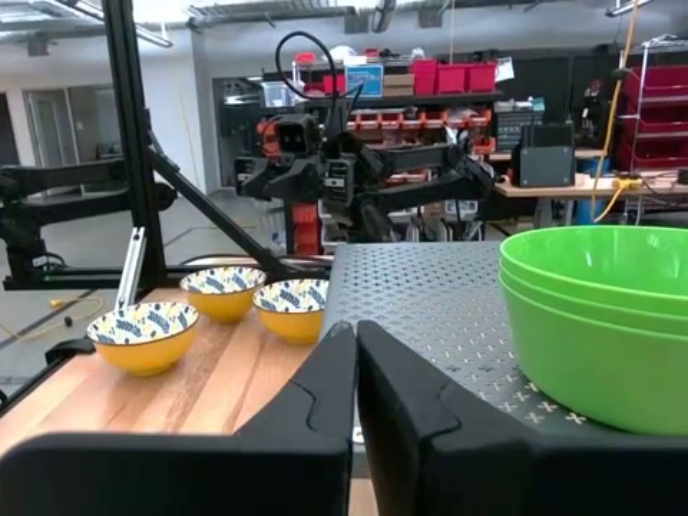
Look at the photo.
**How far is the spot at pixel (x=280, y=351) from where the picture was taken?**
21.8 in or so.

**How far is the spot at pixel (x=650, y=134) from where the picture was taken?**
156.3 in or so.

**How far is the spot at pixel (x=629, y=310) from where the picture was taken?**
6.4 in or so.

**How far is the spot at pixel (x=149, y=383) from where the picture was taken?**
19.2 in or so.

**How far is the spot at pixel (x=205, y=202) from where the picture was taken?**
30.0 in or so.

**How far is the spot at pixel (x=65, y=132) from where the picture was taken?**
174.3 in or so.

